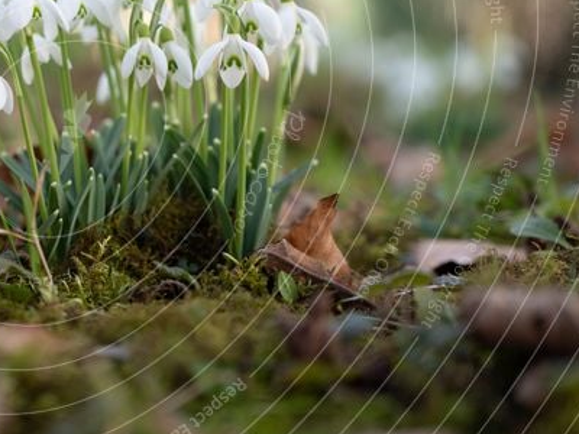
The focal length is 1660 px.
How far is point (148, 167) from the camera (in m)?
0.578
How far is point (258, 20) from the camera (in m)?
0.539
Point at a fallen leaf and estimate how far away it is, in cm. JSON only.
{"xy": [547, 323], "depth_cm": 48.4}
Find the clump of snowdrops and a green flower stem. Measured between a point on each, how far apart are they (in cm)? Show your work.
Clump of snowdrops: at (139, 88), depth ≈ 56.9 cm
Green flower stem: at (278, 125), depth ≈ 57.7 cm
Gap across the image ≈ 5.0 cm
Depth gap = 57.7 - 56.9 = 0.8 cm
Distance = √(gap across the image² + depth gap²) = √(5.0² + 0.8²) = 5.1 cm
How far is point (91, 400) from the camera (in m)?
0.488
